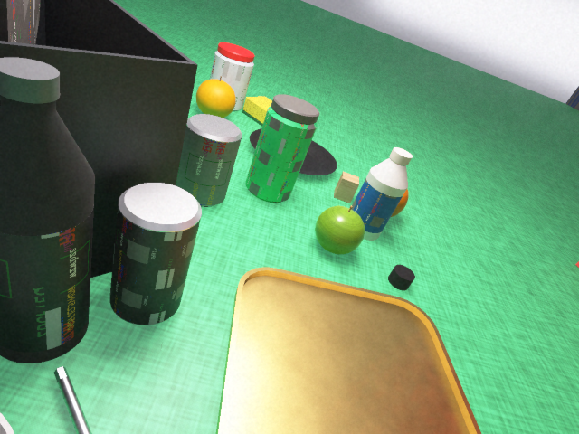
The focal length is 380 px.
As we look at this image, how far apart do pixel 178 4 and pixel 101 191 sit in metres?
1.708

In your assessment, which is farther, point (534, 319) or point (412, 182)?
point (412, 182)

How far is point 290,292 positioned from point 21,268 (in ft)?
0.902

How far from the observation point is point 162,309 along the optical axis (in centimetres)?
34.4

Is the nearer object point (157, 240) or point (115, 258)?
point (157, 240)

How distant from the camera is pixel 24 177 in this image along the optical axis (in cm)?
21.1

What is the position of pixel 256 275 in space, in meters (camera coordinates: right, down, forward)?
(-0.039, 0.069, 0.446)

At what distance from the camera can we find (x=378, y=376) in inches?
15.28

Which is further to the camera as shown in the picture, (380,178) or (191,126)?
(380,178)

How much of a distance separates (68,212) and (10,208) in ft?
0.095

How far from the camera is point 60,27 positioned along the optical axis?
1.677 ft

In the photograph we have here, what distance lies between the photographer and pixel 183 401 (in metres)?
0.308

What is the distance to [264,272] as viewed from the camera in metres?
0.450

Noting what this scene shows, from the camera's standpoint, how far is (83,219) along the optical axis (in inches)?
9.80

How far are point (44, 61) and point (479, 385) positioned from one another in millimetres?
509

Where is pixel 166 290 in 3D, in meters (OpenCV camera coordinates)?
(-0.109, 0.065, 0.330)

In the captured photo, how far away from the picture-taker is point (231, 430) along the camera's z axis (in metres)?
0.299
